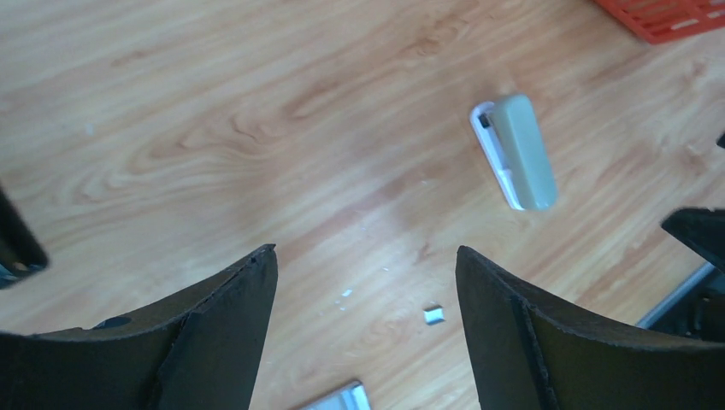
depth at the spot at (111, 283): 25.5 cm
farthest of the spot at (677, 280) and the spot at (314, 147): the spot at (677, 280)
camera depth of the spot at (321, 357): 29.9 cm
